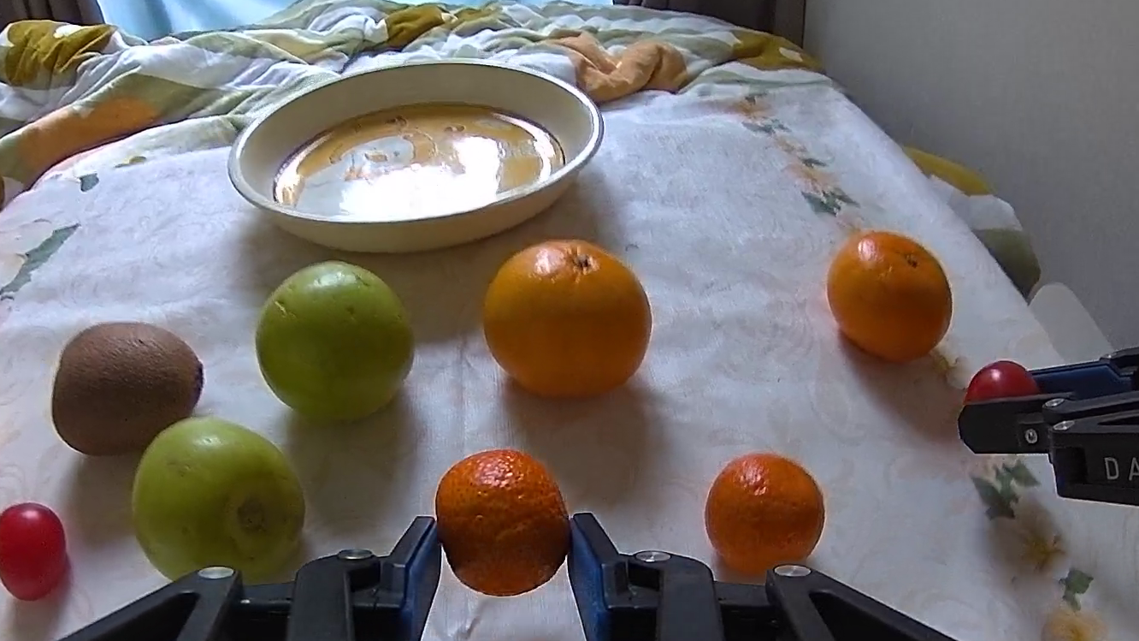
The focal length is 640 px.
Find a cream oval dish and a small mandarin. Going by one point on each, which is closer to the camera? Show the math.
Cream oval dish: at (419, 164), depth ≈ 33.0 cm
Small mandarin: at (503, 519), depth ≈ 13.5 cm
Depths: 13.5 < 33.0
Answer: small mandarin
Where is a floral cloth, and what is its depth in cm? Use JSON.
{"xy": [720, 199], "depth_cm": 31.5}
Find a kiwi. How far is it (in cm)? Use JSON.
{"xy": [126, 387], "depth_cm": 19.3}
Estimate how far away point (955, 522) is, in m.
0.184
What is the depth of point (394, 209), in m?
0.300
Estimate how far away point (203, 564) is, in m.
0.151
